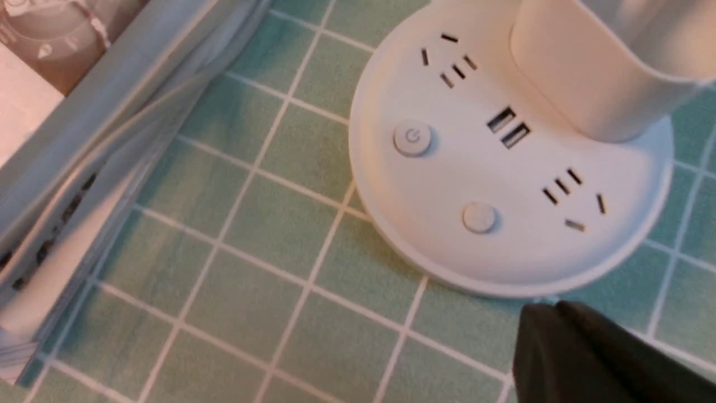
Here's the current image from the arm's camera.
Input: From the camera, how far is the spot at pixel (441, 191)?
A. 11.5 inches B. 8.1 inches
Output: B.
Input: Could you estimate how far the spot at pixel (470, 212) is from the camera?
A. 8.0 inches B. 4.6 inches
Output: A.
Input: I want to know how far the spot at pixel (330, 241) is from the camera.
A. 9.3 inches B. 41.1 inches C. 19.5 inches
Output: A.
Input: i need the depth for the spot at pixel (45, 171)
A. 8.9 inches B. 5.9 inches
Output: A.
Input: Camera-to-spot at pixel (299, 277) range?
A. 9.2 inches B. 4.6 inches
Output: A.
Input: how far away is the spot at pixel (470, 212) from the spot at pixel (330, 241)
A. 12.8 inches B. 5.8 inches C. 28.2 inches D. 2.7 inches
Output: D.
